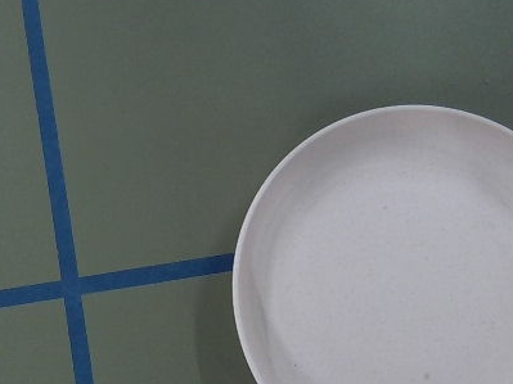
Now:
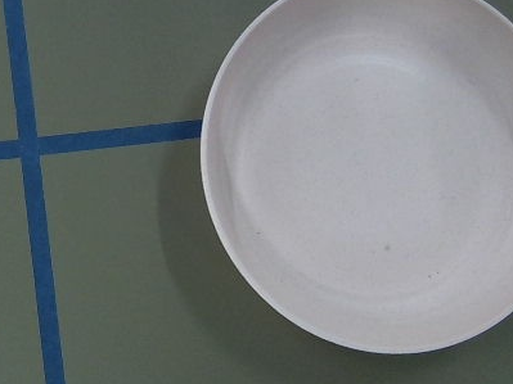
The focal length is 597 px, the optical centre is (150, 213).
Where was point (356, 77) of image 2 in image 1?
[385, 205]
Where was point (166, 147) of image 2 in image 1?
[201, 281]
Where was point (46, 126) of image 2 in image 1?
[87, 266]
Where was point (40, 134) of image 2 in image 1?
[81, 274]
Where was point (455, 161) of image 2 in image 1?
[492, 284]
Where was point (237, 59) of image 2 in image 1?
[265, 201]
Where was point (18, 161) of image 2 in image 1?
[61, 301]
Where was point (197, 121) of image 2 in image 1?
[229, 255]
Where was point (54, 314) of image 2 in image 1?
out of view
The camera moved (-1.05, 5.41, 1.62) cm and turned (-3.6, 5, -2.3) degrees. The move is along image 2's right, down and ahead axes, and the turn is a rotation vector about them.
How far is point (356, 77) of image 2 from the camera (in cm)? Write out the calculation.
In image 1: (385, 205)
Lens distortion: small
Without the rotation = (385, 205) rotated by (3.6, -5, 2.3) degrees = (328, 176)
Parallax in y = 176 − 77 = 99 px
Pixels from centre = 176 − 213 = -37 px
Depth = (focal length × move down − pixels from centre × move ahead) ÷ parallax = (597 × 5.41 − (-37) × 1.62) ÷ 99 = (3229.77 − (-59.94)) ÷ 99 = 3289.71 ÷ 99 = 33.2 cm
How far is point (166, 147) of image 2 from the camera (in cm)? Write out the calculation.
In image 1: (201, 281)
Lens distortion: small
Without the rotation = (201, 281) rotated by (3.6, -5, 2.3) degrees = (147, 244)
Parallax in y = 244 − 147 = 97 px
Pixels from centre = 244 − 213 = 31 px
Depth = (focal length × move down − pixels from centre × move ahead) ÷ parallax = (597 × 5.41 − 31 × 1.62) ÷ 97 = (3229.77 − 50.22) ÷ 97 = 3179.55 ÷ 97 = 32.8 cm
